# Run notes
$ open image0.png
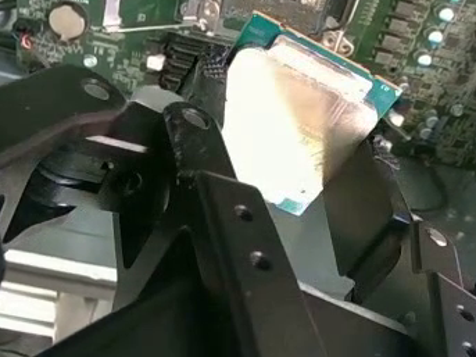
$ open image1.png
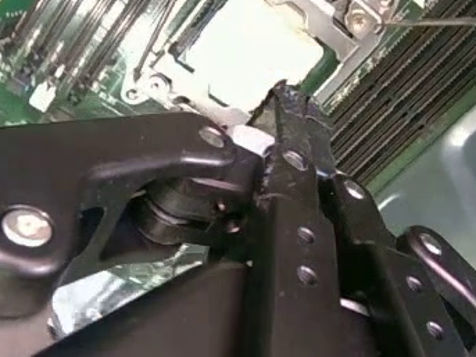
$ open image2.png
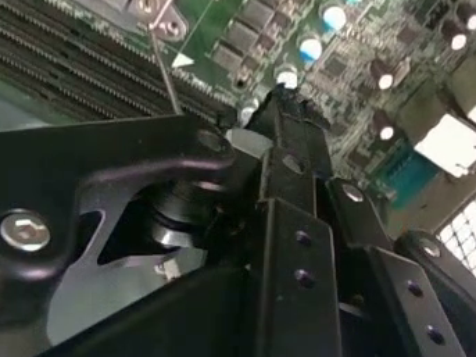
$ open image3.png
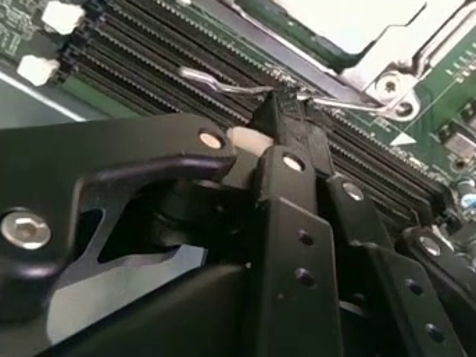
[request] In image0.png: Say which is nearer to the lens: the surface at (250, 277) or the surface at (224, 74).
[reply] surface at (250, 277)
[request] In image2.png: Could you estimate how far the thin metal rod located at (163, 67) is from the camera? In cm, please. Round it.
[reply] 20
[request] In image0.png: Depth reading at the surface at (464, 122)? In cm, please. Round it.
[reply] 35
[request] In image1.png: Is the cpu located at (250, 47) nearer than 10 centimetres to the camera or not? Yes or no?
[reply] No
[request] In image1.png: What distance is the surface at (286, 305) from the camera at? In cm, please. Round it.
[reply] 7
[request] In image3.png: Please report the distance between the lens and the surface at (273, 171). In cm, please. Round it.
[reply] 11
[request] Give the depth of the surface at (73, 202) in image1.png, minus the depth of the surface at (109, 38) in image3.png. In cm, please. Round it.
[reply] -9
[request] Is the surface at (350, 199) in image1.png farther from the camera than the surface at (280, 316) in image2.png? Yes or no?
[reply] Yes
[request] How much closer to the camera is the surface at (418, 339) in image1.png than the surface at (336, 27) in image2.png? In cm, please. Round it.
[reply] 11
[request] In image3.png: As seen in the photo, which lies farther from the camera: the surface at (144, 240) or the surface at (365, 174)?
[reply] surface at (365, 174)
